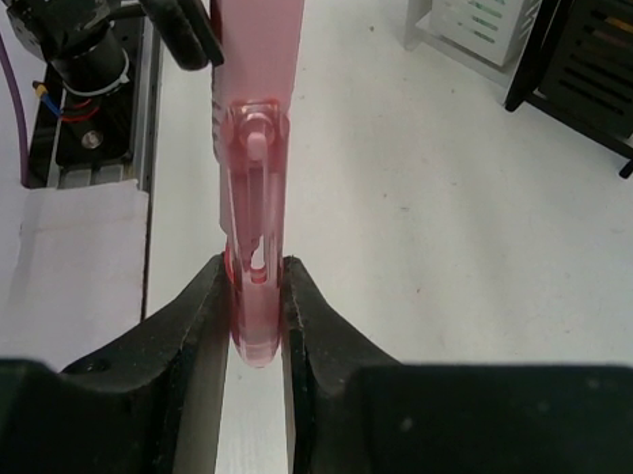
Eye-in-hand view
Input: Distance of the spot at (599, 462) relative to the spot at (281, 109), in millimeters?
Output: They're about 65 millimeters apart.
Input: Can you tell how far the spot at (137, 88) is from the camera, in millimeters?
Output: 483 millimeters, roughly.
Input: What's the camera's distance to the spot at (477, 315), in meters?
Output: Roughly 0.378 meters.
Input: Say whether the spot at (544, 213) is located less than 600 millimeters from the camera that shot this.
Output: Yes.
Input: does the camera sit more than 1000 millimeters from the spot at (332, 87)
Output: No.
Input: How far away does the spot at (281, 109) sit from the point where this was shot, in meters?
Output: I'd say 0.084 meters.
